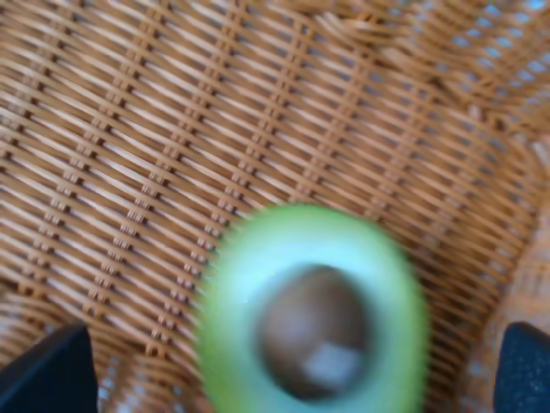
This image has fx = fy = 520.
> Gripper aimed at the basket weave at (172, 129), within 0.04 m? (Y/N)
N
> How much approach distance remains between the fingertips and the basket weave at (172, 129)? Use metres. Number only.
0.100
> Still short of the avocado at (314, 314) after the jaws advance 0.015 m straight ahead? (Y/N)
Y
